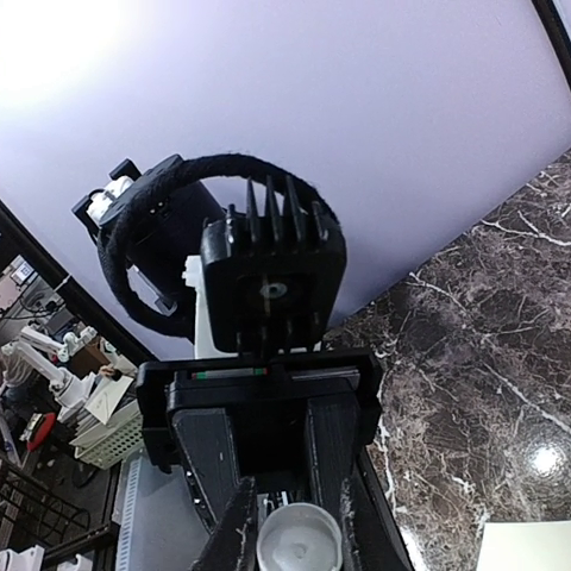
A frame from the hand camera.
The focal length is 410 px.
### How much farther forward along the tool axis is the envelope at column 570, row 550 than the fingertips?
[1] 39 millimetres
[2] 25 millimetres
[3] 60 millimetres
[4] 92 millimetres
3

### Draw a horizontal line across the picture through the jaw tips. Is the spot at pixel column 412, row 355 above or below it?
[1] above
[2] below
1

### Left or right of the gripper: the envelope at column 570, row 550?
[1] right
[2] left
1

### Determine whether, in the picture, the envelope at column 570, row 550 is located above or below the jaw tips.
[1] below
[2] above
1

